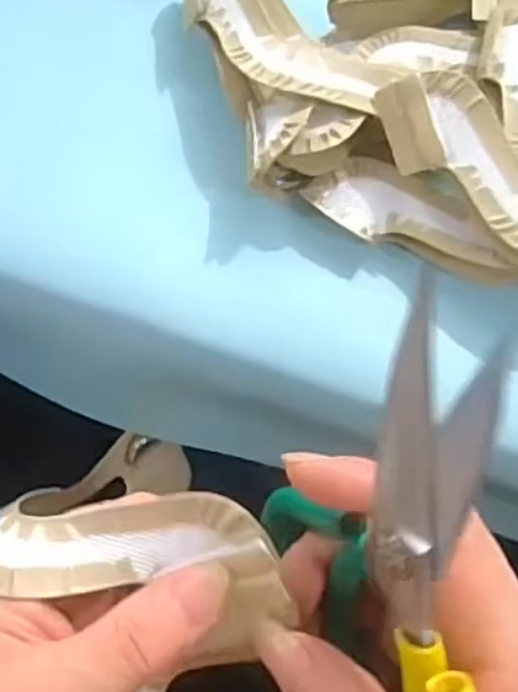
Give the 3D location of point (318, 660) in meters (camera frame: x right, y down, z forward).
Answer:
(0.015, 0.082, 0.213)

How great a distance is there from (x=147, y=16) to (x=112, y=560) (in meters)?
0.255

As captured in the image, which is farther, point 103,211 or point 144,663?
point 103,211

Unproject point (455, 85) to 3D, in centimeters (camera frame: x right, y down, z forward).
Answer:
(7.6, -10.2, 30.7)

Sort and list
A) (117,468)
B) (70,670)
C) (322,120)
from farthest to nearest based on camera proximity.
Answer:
(117,468) > (322,120) > (70,670)

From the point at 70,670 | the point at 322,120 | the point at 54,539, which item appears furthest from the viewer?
the point at 322,120

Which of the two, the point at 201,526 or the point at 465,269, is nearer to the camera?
the point at 201,526

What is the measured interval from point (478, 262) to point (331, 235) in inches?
2.34

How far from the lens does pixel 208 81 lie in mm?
352

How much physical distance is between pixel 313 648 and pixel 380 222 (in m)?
0.177

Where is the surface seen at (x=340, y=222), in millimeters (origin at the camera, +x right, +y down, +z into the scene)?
(33, -52, 329)

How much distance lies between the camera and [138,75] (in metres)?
0.354

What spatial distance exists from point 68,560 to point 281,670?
0.219ft

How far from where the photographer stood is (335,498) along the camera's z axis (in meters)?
0.204

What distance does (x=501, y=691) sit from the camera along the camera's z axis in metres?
0.199

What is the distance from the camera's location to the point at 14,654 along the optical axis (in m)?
0.211

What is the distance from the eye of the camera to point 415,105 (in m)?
0.312

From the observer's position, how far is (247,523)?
0.719ft

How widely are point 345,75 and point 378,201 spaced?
0.053 meters

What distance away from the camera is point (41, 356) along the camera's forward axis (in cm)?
38.8

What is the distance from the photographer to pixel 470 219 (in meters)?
0.322

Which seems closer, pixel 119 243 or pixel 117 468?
pixel 119 243

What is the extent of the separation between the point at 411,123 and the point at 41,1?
190 millimetres
